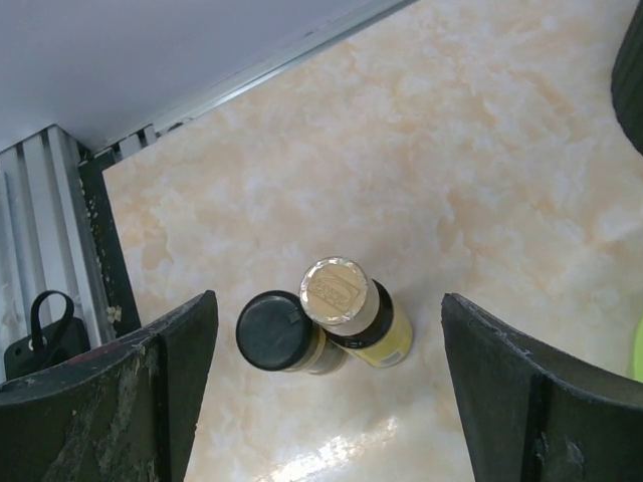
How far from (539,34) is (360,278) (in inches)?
12.29

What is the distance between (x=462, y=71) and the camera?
35.9 centimetres

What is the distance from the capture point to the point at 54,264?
399 mm

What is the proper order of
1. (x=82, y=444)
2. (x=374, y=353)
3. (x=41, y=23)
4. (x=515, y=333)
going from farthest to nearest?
1. (x=41, y=23)
2. (x=374, y=353)
3. (x=515, y=333)
4. (x=82, y=444)

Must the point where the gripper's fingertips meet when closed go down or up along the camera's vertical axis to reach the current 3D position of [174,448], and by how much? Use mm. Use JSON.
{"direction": "down", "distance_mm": 30}

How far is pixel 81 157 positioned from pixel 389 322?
43.0 cm

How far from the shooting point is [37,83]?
16.34 inches

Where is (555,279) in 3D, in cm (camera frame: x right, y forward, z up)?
(16.0, 28.9, -2.7)

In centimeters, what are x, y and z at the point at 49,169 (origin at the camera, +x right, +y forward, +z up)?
(-27.1, 44.4, 7.2)

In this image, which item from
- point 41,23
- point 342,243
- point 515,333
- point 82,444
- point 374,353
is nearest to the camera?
point 82,444

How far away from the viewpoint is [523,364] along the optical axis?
0.278 feet

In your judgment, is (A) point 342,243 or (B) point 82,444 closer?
(B) point 82,444

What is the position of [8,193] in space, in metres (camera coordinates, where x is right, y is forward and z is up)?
(-0.310, 0.442, 0.047)

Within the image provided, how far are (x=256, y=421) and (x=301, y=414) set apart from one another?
0.034 metres

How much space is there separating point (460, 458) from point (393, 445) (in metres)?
0.043

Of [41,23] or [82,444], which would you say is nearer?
[82,444]

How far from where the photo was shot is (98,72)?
1.406 ft

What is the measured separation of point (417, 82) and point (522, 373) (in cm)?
32.8

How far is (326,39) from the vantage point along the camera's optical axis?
17.21 inches

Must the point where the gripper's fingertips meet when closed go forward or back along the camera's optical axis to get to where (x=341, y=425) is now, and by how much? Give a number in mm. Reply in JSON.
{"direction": "forward", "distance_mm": 146}

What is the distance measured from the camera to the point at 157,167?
40.9 cm

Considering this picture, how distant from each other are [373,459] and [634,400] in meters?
0.252

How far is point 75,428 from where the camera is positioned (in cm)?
6.9

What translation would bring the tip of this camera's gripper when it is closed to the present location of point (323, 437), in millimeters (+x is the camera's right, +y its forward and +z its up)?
(-2, 147, -113)

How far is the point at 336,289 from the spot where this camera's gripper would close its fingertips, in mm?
19

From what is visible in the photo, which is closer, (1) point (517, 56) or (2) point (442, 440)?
(2) point (442, 440)

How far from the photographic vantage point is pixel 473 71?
35.7cm
